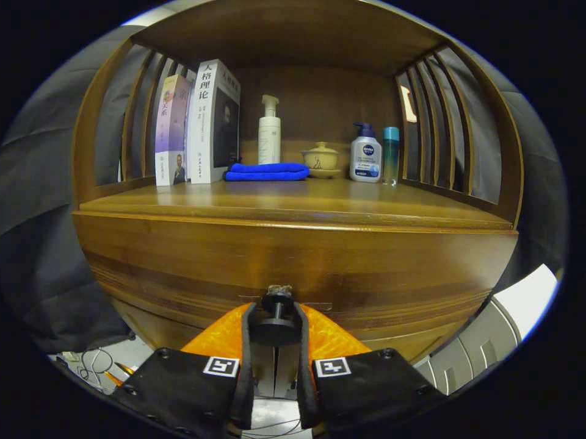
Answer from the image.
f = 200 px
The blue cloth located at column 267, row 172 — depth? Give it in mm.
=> The estimated depth of the blue cloth located at column 267, row 172 from the camera is 306 mm.
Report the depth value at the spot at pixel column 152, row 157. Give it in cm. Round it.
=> The distance from the camera to the spot at pixel column 152, row 157 is 28 cm.
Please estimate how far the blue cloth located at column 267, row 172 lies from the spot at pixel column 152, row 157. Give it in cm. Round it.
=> The distance separating the blue cloth located at column 267, row 172 and the spot at pixel column 152, row 157 is roughly 22 cm.
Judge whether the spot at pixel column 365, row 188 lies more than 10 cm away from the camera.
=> Yes.
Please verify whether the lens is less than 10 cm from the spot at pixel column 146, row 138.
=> No.
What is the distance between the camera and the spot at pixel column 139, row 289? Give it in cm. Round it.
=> The distance between the lens and the spot at pixel column 139, row 289 is 15 cm.
